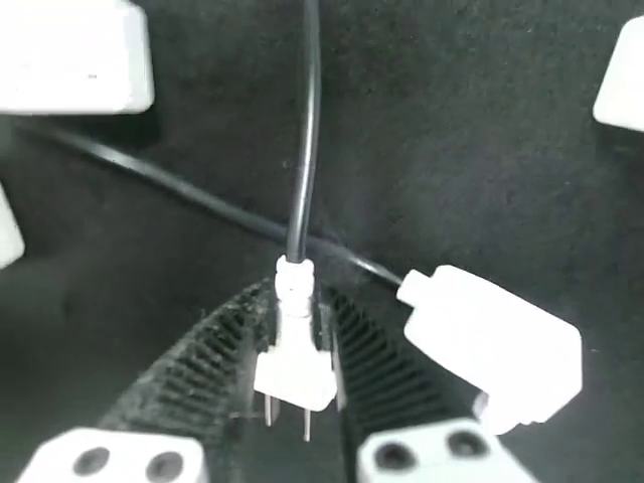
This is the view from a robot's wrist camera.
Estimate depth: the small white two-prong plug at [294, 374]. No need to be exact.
13 cm
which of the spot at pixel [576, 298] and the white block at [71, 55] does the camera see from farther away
the spot at pixel [576, 298]
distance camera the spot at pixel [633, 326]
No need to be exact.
16 cm
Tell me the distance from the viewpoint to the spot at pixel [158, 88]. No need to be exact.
14 cm
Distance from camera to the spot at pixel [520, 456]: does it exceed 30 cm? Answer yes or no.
no
